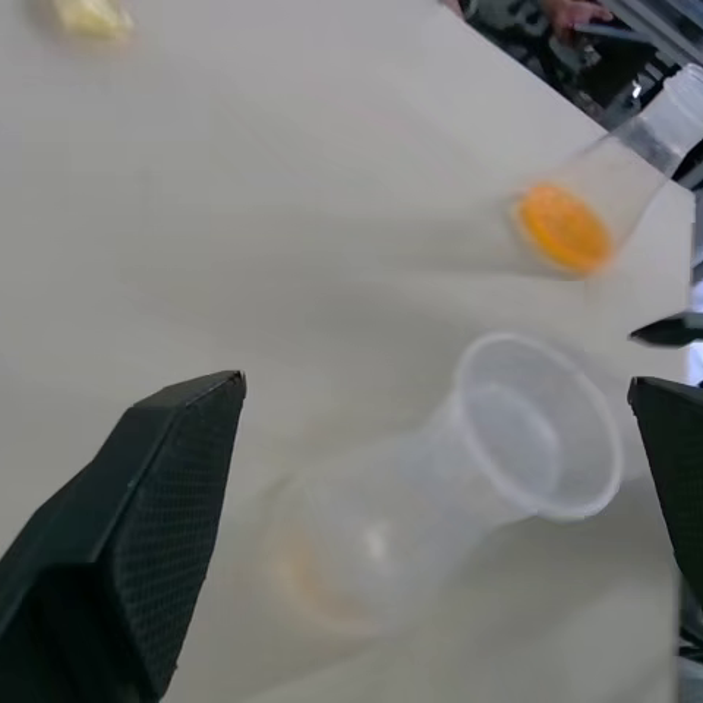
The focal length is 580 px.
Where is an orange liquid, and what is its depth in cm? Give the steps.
Pixel: (561, 226)
Opposite edges: (528, 194), (601, 267)
Span in pixels = sqrt((601 - 528)^2 + (267 - 194)^2) = 103 px
True span: about 8.7 cm
Distance = focal length * true span / span in pixels = 580 * 8.7 / 103 = 49.0 cm
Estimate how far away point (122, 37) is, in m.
0.371
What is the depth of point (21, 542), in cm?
5.8
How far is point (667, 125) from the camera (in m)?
0.420
